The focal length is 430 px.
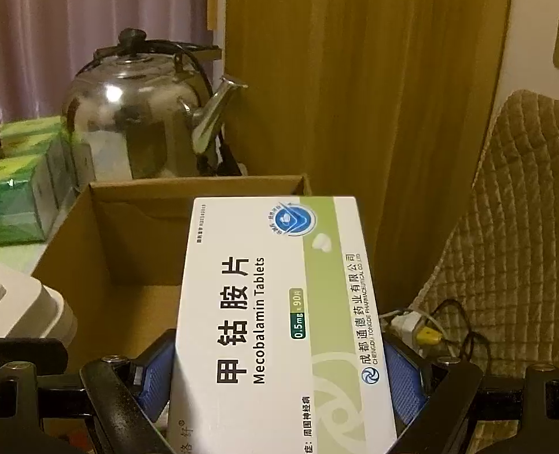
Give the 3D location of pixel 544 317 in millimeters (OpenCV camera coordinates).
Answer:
(376, 126, 524)

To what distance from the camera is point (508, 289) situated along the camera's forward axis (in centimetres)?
61.2

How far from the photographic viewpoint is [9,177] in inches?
18.38

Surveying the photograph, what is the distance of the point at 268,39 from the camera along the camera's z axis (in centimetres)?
62.2

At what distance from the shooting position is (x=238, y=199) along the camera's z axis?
0.167 m

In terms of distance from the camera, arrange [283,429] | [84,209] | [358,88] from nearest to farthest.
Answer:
[283,429], [84,209], [358,88]

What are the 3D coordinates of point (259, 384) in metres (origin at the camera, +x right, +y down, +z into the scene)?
(-0.006, 0.045, 0.117)

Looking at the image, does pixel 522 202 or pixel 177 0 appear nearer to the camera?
pixel 522 202

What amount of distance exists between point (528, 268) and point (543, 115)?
0.752 ft

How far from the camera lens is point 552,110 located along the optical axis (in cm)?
52.9

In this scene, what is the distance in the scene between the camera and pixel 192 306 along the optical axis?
0.135m

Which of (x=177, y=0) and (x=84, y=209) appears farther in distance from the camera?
(x=177, y=0)

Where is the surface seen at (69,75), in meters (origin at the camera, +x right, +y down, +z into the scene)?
(-0.751, -0.546, 1.357)

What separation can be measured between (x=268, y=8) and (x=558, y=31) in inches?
18.09

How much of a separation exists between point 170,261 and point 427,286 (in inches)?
22.62

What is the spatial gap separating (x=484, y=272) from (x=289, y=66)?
0.469 meters

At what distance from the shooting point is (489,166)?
0.666 meters

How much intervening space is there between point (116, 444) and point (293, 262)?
95mm

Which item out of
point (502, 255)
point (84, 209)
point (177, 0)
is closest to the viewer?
point (84, 209)

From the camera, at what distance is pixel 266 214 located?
0.530 feet

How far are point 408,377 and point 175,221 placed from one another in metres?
0.333

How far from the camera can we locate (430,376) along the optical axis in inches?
3.82

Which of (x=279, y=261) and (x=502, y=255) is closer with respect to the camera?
(x=279, y=261)
